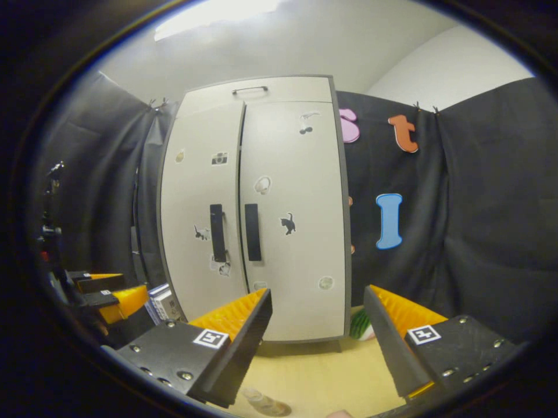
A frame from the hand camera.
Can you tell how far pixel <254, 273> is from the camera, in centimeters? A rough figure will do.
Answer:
46 centimeters, roughly.
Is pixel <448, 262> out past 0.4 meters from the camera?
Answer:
Yes
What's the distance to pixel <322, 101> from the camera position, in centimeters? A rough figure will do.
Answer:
Looks like 47 centimeters.
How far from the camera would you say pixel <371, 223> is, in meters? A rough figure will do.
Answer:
Pixel <371, 223> sits about 0.80 meters away.
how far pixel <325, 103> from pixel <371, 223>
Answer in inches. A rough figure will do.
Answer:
Approximately 25 inches.
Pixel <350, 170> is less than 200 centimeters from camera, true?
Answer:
Yes
